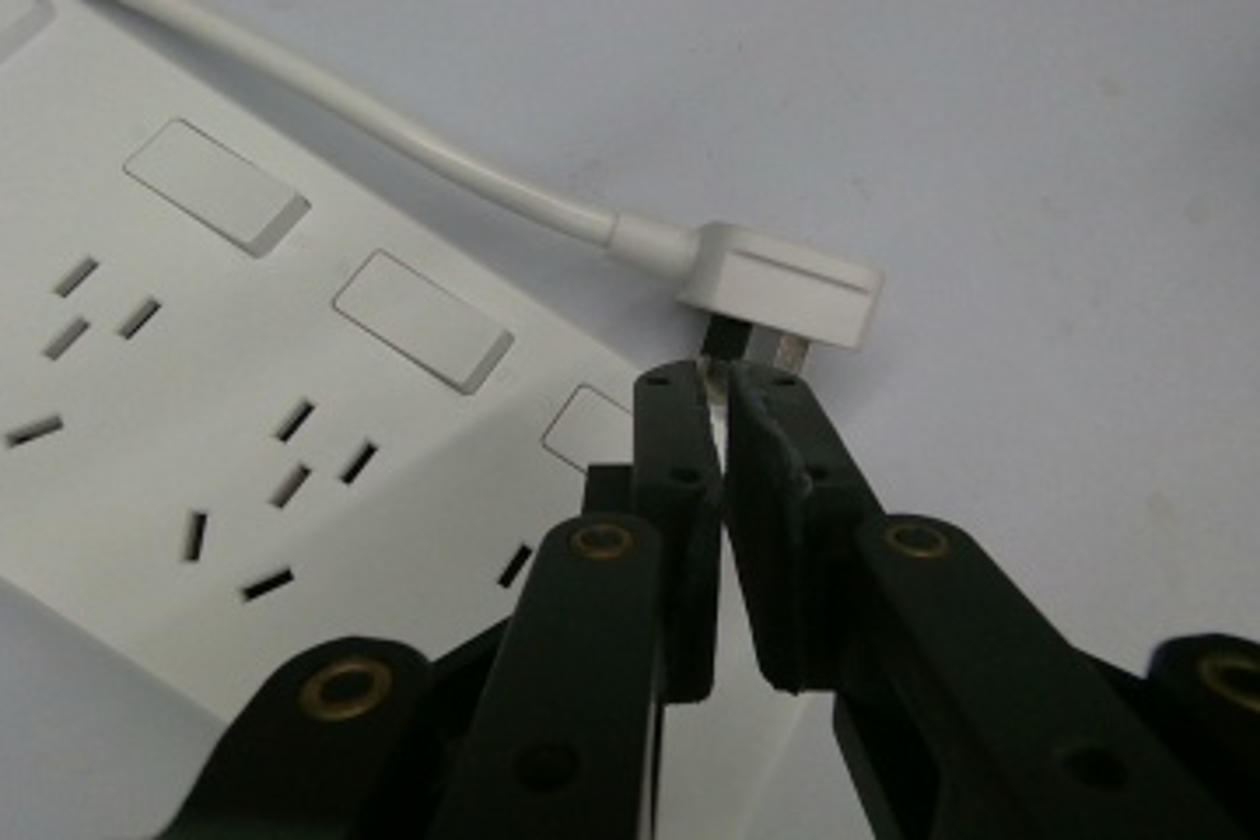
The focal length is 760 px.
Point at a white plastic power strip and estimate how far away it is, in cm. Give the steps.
Pixel: (222, 463)
Edge pixels: (30, 593), (317, 162)
Span in the image = √((317 - 30)² + (593 - 162)²) = 518 px
Real span ≈ 8.4 cm
Distance from the camera = focal length · real span / span in the image = 760 · 8.4 / 518 = 12.3 cm
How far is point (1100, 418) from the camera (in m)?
0.184
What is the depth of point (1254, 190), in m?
0.214
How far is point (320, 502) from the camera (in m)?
0.125
